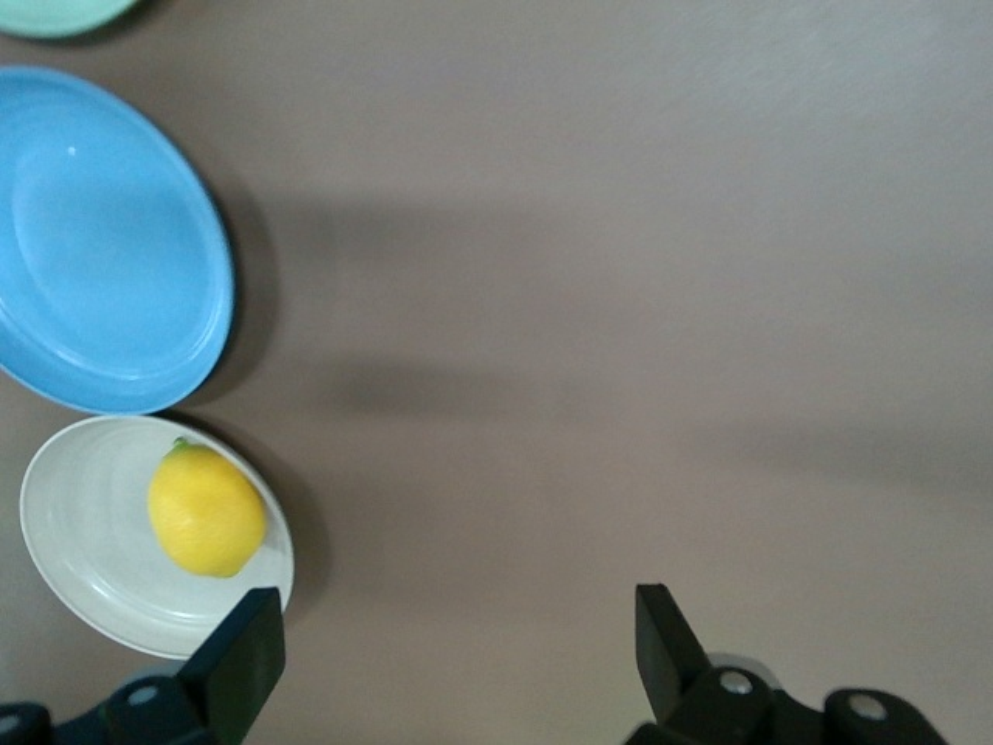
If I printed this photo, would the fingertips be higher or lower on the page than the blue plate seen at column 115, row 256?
lower

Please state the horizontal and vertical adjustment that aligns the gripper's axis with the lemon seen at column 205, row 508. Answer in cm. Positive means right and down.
(-16.6, 4.3)

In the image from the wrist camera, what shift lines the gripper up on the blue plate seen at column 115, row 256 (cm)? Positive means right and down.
(-22.0, -10.8)

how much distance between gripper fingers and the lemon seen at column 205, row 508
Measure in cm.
25.9

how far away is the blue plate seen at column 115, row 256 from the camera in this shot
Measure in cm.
35.9

